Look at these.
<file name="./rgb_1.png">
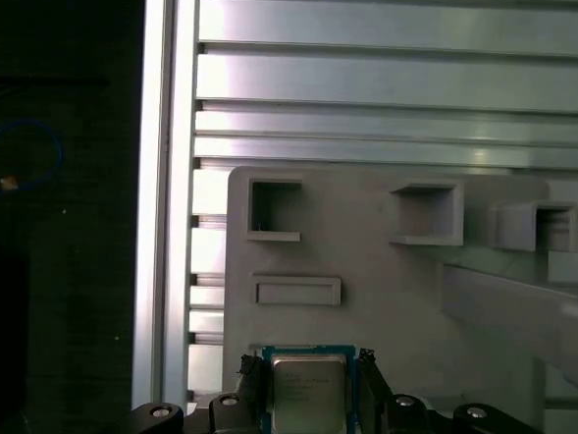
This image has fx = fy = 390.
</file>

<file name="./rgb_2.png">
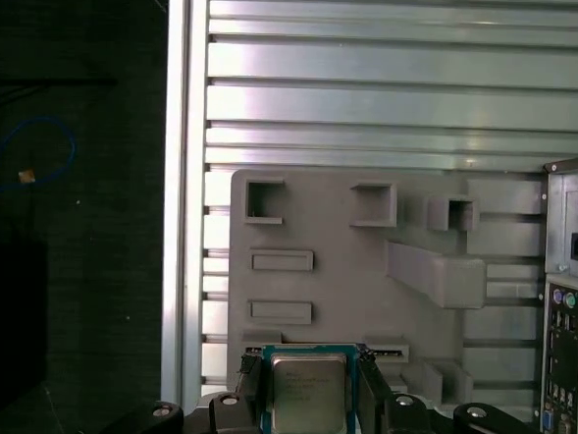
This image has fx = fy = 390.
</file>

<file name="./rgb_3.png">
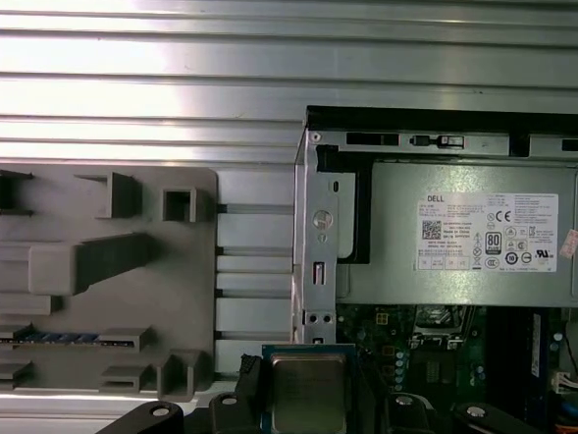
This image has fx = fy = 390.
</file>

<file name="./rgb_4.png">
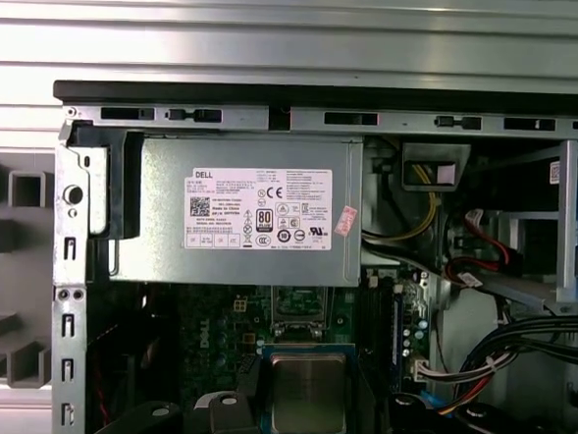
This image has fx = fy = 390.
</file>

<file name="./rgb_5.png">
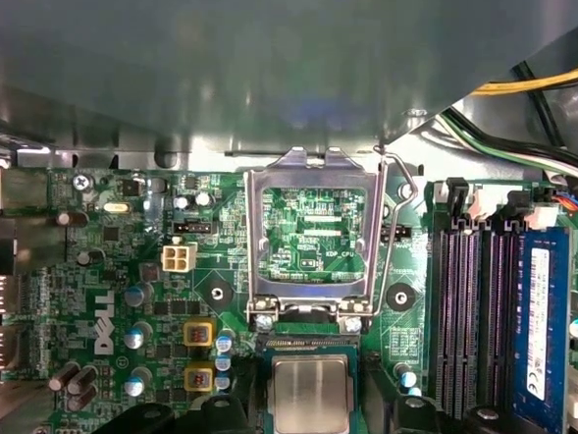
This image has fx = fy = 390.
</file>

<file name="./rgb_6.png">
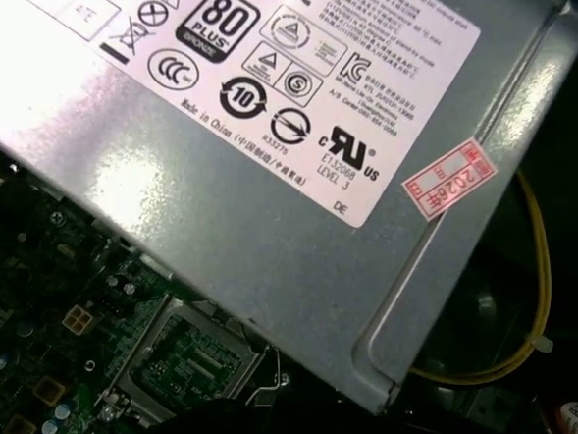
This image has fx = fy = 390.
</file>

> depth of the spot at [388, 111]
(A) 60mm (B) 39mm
(A)
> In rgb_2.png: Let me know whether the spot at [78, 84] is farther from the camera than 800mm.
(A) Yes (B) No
(A)
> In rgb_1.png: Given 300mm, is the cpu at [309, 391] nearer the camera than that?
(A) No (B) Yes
(B)
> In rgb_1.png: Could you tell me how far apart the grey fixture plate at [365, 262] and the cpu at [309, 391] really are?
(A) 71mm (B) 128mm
(B)
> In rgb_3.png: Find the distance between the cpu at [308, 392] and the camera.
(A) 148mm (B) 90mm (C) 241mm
(A)
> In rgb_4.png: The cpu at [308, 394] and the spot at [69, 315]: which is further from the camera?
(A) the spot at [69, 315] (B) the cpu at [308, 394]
(A)
